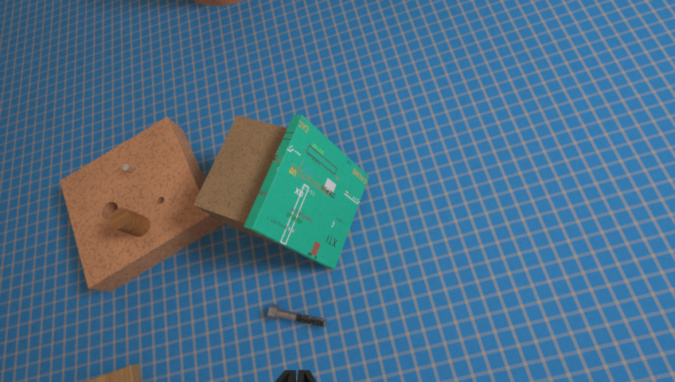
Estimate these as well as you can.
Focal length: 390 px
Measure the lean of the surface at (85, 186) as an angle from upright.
90°.
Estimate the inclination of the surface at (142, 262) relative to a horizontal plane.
90°.
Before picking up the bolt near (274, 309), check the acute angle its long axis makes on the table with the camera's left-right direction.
11°.
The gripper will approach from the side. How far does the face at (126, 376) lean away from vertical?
88°.
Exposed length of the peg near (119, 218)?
1in.
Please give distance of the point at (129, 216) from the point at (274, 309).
5in.
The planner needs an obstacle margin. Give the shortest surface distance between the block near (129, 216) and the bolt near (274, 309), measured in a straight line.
3in.
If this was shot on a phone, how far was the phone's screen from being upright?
67°.
